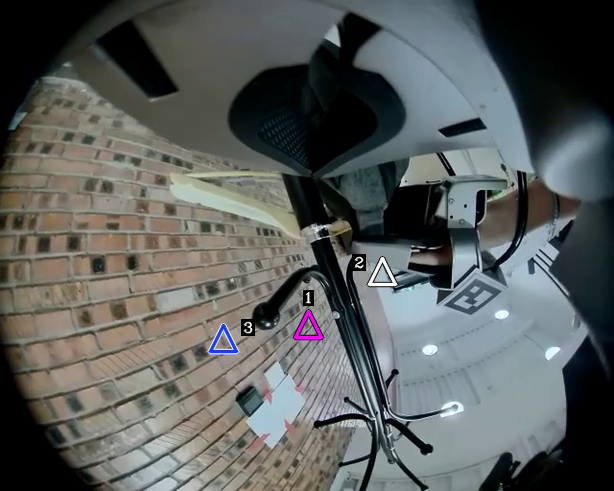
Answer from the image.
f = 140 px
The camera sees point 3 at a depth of 39.1 centimetres.
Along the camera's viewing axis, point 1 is 81.2 centimetres out.
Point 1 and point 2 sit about 478.8 centimetres from each other.
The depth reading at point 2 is 477.2 centimetres.
